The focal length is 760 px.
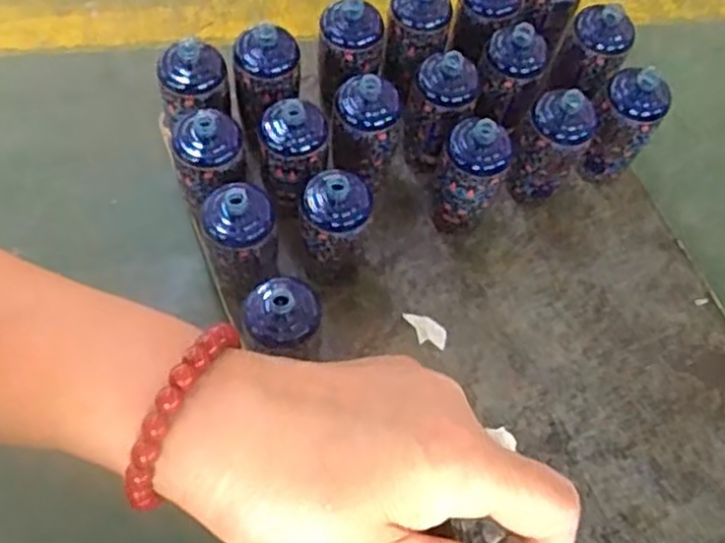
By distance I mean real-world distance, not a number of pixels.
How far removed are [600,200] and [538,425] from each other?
1.125 ft

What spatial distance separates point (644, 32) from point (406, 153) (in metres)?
0.61

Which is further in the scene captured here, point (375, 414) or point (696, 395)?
point (696, 395)

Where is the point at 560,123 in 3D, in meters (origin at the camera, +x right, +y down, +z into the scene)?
(0.239, -0.179, 0.922)

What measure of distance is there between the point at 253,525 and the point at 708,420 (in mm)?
875

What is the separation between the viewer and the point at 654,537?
2.886 ft

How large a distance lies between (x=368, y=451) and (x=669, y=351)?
864 millimetres

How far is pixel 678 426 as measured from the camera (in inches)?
36.95

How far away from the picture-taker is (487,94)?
0.98 m

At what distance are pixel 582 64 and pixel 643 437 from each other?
1.591 feet

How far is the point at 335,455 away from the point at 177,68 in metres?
0.78

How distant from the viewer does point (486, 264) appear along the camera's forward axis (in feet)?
3.31

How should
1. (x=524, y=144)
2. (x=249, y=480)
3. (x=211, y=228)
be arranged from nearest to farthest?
(x=249, y=480), (x=211, y=228), (x=524, y=144)

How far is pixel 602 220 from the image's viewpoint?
105.4 centimetres

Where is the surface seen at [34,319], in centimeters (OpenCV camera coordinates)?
(-10.0, 1.5, 23.4)

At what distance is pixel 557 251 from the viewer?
3.368 ft

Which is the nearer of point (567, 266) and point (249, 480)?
point (249, 480)

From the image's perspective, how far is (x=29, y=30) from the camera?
1212mm

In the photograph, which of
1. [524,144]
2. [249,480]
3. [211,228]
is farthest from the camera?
[524,144]

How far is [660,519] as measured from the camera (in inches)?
34.94

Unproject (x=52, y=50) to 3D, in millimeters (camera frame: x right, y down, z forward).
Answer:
(-492, -351, 1215)

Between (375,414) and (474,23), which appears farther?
(474,23)

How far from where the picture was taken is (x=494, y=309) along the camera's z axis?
0.98m
